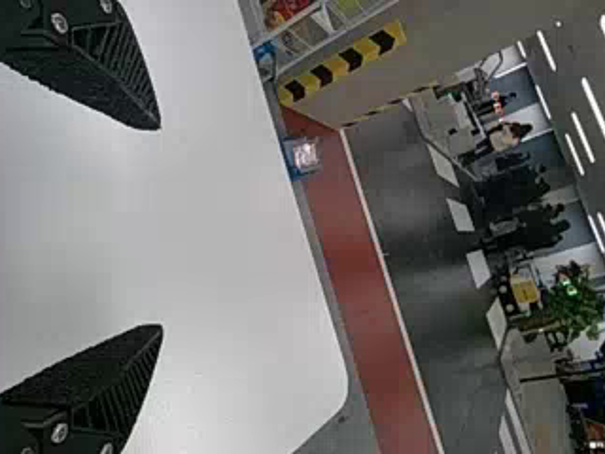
* **which farther the surface at 558,157 or the surface at 311,273:** The surface at 558,157
* **lens-to-surface at 161,174 distance:** 34 cm
* **farther one between the surface at 394,311 and the surface at 600,36:** The surface at 600,36
* **sensor-to-surface at 481,167 distance:** 1020 cm
* **the surface at 311,273 distance from the surface at 481,167:** 1083 cm
* **measured depth of the surface at 214,303:** 35 cm
* **est. distance the surface at 600,36 to the surface at 558,157:** 515 cm
